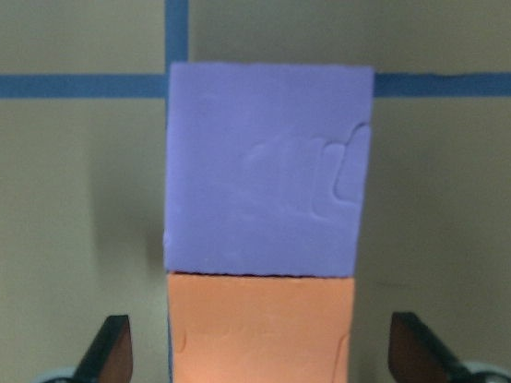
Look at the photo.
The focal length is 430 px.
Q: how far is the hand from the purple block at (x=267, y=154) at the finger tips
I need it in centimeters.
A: 6.8 cm.
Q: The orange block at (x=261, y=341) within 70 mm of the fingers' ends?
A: Yes.
